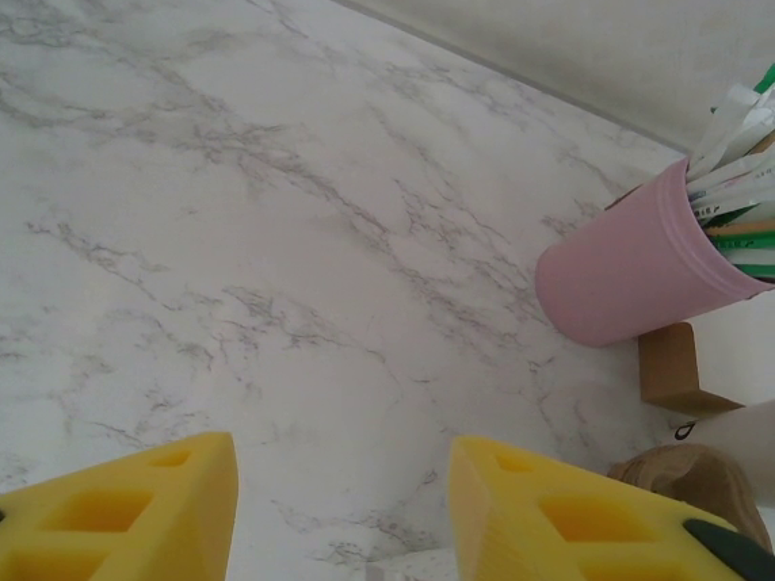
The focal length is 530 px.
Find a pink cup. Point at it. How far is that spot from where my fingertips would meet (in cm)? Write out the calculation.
Where the fingertips would meet: pixel (344, 463), depth: about 9.5 cm
Pink cup: pixel (641, 271), depth: about 38.0 cm
Ahead = object depth - fingertip depth = 38.0 - 9.5 = 28.5 cm
Right of the fingertips: about 21.8 cm
Down from the fingertips: about -4.9 cm
Distance = sqrt(ahead^2 + right^2 + down^2) = sqrt(28.5^2 + 21.8^2 + (-4.9)^2) = 36.2 cm
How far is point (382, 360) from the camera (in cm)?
40.6
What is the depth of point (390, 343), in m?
0.414
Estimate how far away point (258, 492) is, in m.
0.346
